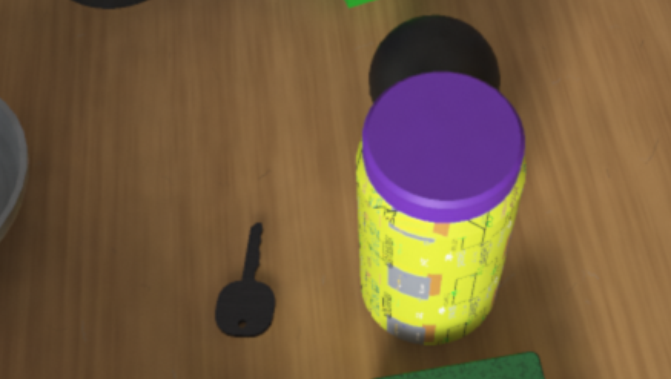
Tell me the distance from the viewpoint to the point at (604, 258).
Around 45.7 cm.
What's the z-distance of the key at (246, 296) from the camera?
Around 45.2 cm.
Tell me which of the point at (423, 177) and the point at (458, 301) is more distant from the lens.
The point at (458, 301).
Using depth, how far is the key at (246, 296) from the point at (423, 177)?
Around 15.1 cm.
